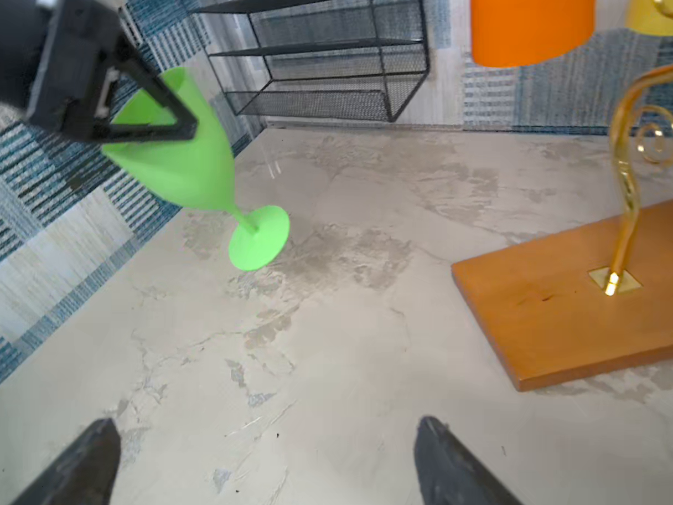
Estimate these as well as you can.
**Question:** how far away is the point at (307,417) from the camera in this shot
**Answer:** Approximately 34.7 cm.

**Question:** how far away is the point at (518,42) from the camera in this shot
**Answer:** Approximately 30.6 cm.

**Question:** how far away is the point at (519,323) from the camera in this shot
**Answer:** Approximately 34.9 cm.

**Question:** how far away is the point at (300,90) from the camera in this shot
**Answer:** Approximately 70.1 cm.

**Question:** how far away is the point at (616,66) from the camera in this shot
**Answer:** Approximately 49.8 cm.

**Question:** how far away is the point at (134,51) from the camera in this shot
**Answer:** Approximately 19.0 cm.

